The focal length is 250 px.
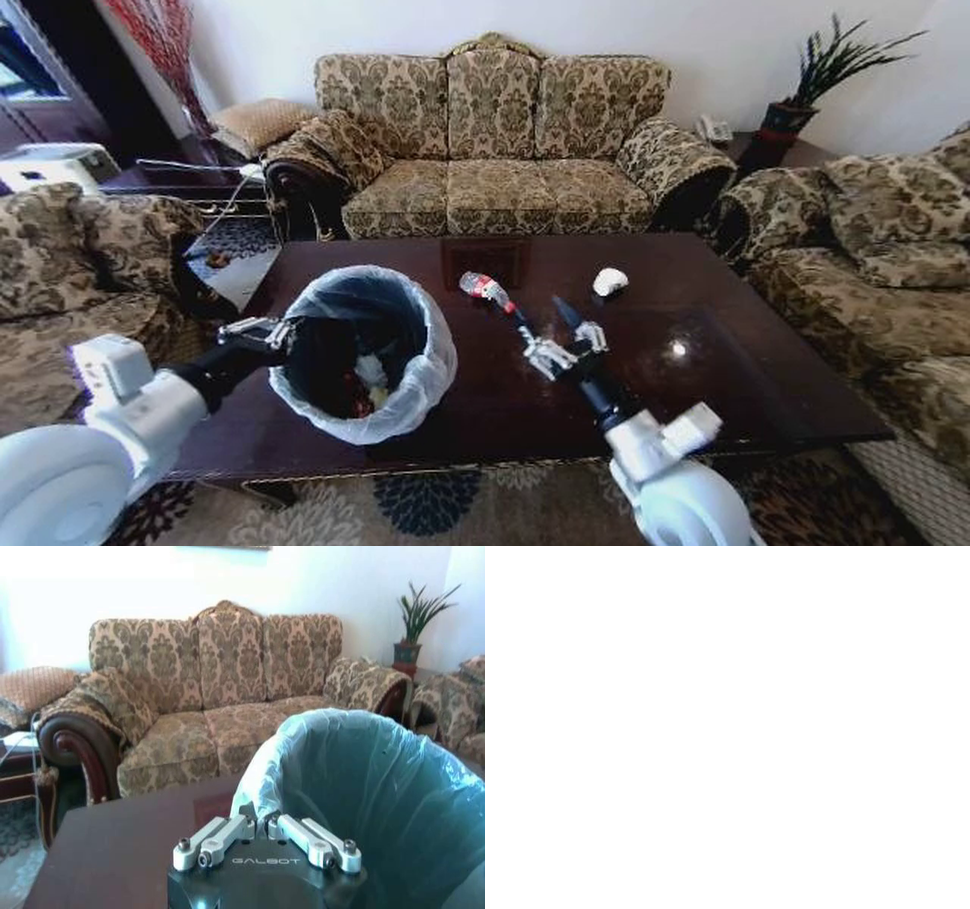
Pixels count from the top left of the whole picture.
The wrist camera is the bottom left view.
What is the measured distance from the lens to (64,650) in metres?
1.828

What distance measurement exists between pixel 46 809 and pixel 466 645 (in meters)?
4.230

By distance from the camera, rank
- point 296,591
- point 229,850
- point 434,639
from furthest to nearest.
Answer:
point 434,639, point 296,591, point 229,850

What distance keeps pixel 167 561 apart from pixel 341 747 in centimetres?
201.3

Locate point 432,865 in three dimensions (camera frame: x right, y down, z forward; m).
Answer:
(0.194, 0.107, 0.251)

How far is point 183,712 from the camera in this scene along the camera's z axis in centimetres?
181.8

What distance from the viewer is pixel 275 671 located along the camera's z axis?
78.67 inches

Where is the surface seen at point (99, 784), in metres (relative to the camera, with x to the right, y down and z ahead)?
(-0.759, 0.223, 1.280)

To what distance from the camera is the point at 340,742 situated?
0.971ft

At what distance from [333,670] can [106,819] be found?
186.6cm

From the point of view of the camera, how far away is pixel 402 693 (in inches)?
67.80

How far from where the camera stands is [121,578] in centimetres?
183.1

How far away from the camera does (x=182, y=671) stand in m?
1.805

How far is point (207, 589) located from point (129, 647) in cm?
73.6

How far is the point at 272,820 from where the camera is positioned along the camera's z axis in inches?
7.32

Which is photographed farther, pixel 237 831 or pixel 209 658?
pixel 209 658

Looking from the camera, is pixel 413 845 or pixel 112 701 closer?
pixel 413 845
